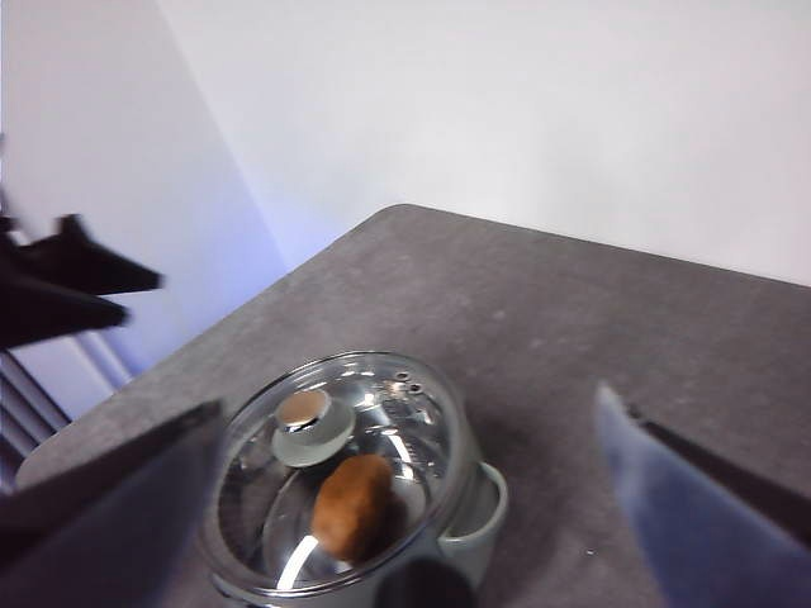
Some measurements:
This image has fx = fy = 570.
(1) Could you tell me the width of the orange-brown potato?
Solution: 0.058 m
